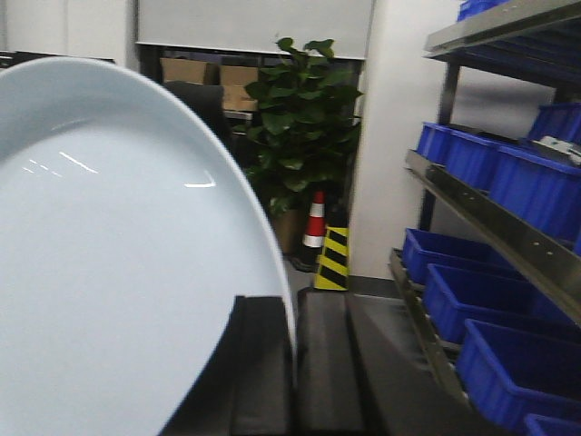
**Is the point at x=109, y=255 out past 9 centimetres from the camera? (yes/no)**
Yes.

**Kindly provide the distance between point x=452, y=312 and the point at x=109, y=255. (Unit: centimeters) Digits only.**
154

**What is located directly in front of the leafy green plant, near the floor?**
An orange and white traffic cone stands in front of the plant.

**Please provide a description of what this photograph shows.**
The photograph shows a large, smooth white object close to the camera on the left, with an indoor storage area behind it containing metal shelves of blue bins, a green plant and safety markers.

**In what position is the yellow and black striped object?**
It is upright.

